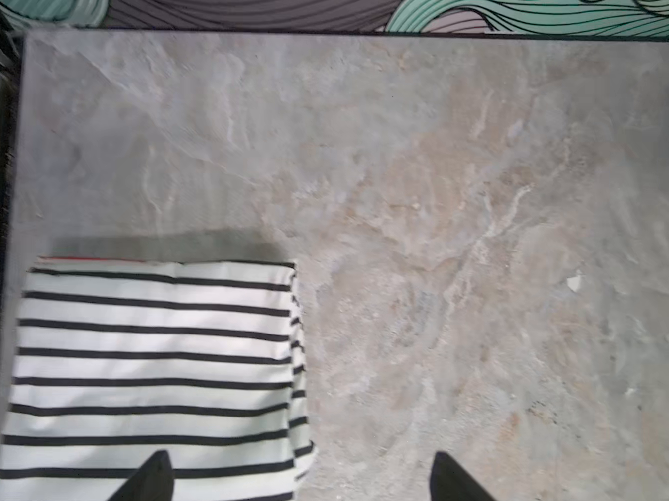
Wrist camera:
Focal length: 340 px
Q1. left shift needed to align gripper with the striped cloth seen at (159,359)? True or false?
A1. true

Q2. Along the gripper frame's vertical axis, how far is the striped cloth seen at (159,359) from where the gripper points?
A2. down by 7.9 centimeters

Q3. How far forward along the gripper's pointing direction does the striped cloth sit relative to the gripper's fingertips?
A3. ~13.7 centimeters

